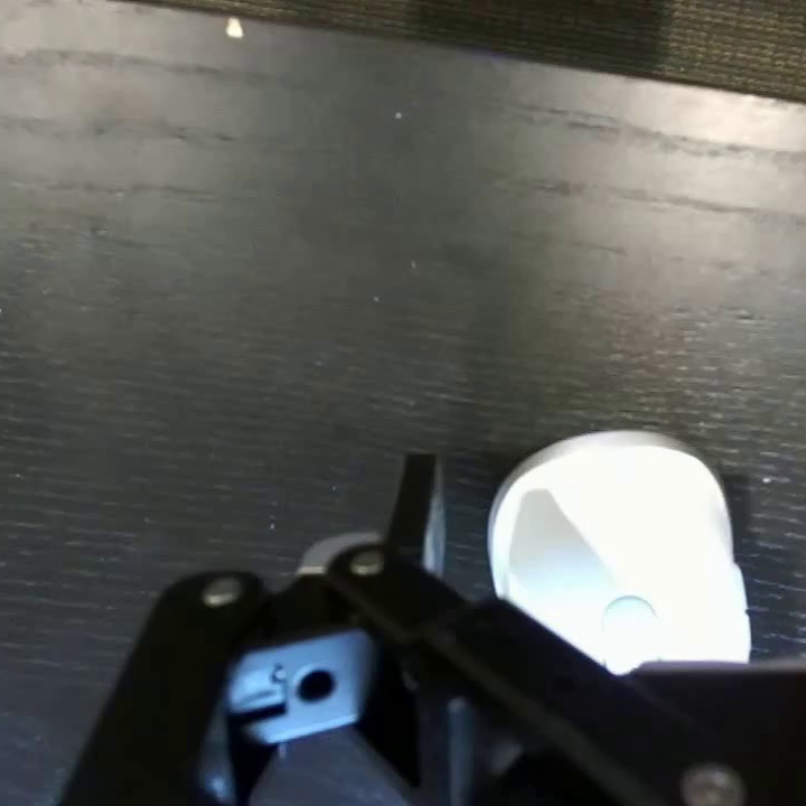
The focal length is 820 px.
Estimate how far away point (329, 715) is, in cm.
11.7
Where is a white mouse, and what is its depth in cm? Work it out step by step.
Pixel: (611, 533)
Edges: (491, 563), (731, 542)
Size in pixels = sqrt((731 - 491)^2 + (563 - 542)^2) = 241 px
Physical size ≈ 6.2 cm
Distance = focal length * physical size / size in pixels = 820 * 6.2 / 241 = 21.1 cm
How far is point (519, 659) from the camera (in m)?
0.088
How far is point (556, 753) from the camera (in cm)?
7.7
